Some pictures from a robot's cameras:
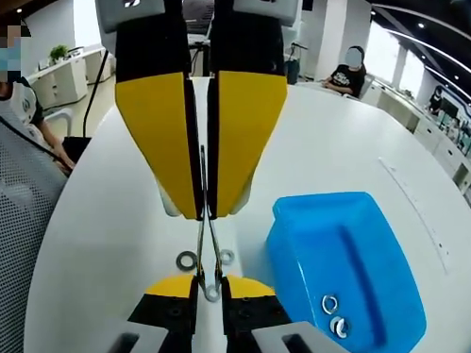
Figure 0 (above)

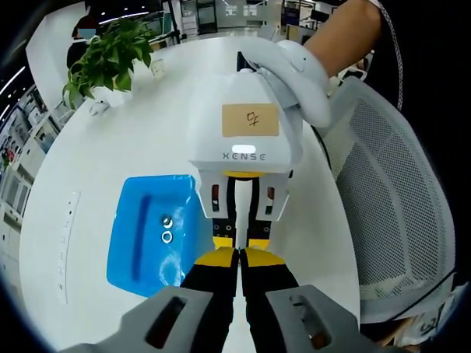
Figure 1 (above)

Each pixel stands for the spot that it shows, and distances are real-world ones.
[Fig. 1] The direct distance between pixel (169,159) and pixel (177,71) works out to 54cm.
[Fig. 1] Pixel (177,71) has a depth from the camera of 60cm.
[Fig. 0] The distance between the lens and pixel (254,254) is 17cm.
